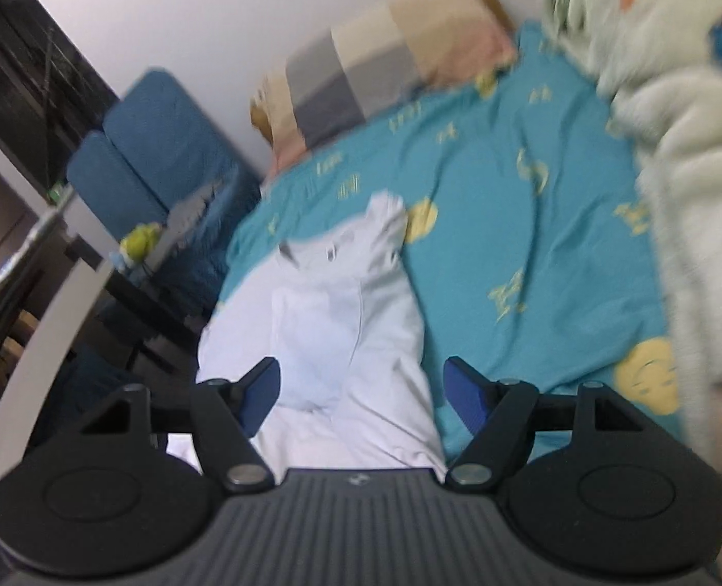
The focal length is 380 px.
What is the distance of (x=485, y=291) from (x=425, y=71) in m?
0.639

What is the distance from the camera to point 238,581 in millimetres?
36

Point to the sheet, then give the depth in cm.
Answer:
[534,242], 38.1 cm

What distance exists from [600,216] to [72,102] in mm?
1960

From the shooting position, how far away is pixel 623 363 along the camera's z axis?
260 mm

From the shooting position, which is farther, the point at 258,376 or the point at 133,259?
the point at 133,259

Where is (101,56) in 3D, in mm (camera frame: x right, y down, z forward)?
(-1001, -890, 997)

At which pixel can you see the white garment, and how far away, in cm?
[344, 315], 41.8 cm

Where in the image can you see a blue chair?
[159, 145]

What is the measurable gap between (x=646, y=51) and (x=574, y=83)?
32.8 cm

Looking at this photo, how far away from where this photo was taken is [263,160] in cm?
135.1

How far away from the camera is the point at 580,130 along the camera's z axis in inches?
17.14

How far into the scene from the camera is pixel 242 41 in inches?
40.13

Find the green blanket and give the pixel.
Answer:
(688, 160)

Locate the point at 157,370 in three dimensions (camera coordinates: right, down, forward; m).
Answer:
(-0.925, 0.360, 1.541)

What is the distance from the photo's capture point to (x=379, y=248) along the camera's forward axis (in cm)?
44.2

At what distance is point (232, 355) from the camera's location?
0.543m

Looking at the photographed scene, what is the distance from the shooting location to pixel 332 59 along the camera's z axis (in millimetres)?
870

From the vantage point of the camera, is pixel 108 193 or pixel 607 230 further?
pixel 108 193

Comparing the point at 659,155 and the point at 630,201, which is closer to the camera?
the point at 659,155

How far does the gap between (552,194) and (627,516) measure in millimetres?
444
